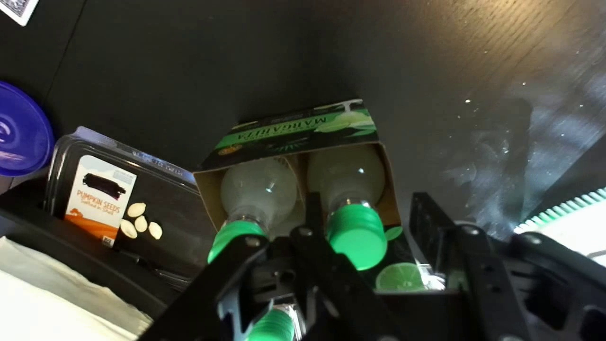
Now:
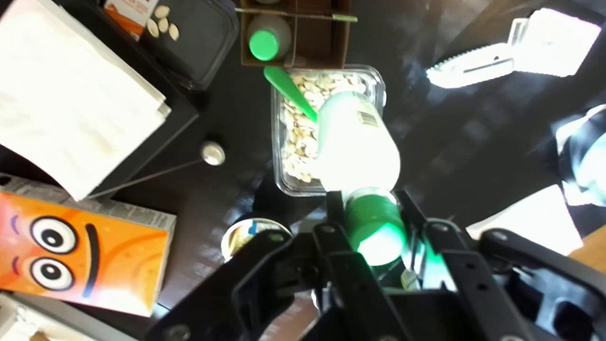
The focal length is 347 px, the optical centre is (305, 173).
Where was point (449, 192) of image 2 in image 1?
out of view
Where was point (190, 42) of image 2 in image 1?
[178, 237]
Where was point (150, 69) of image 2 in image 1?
[128, 288]
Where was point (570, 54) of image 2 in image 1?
out of view
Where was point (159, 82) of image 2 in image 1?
[142, 301]
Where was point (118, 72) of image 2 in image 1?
[75, 328]
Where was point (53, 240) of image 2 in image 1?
out of view
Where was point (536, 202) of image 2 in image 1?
out of view
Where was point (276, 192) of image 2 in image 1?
out of view
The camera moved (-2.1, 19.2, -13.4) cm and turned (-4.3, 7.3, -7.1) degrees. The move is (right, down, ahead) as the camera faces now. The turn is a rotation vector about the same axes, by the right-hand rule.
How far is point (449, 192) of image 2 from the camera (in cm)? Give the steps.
Same point in image 1: out of view, so can't triangulate
Depth by eye ~ 58.1 cm
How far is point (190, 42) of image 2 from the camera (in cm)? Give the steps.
Same point in image 1: (178, 237)
Lens distortion: small
With the camera's turn undone = (178, 237) rotated by (4.3, -7.3, 7.1) degrees = (121, 194)
Shift in y = 194 - 42 = 152 px
Pixels from centre = 194 - 173 = 21 px
Depth = (focal length * move down - pixels from centre * move ahead) / shift = (347 * 19.2 - 21 * (-13.4)) / 152 = (6662.4 - (-281.4)) / 152 = 6943.8 / 152 = 45.7 cm
